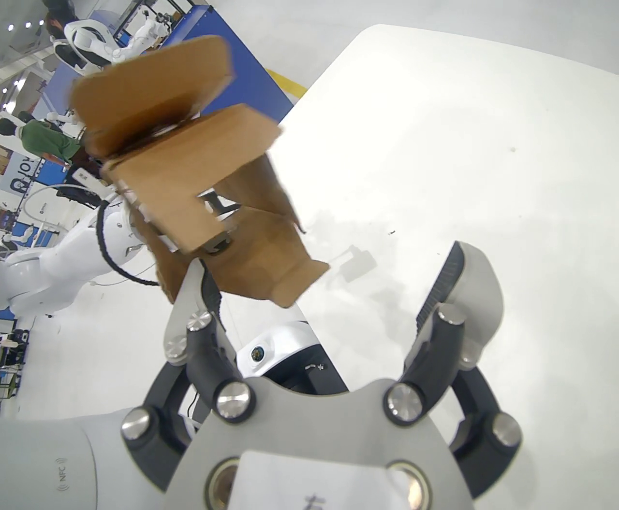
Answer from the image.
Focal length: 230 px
Which one is less deep in the scene, the spot at pixel (130, 388) or the spot at pixel (514, 287)?
Answer: spot at pixel (514, 287)
Camera distance of the spot at pixel (341, 244) in centimetres? Leave out the unit.
Answer: 42.0
Could you tell me how far apart the spot at pixel (533, 162) and the spot at pixel (553, 320) really are in centimetres? Leave out the unit.
Answer: 21.0
please estimate depth for the spot at pixel (533, 162)
(in centimetres) Leave out the unit.
Answer: 31.2
Is the spot at pixel (553, 320) more than 10 centimetres from where the picture was taken? Write 1 for yes and 0 for no.
Answer: 1
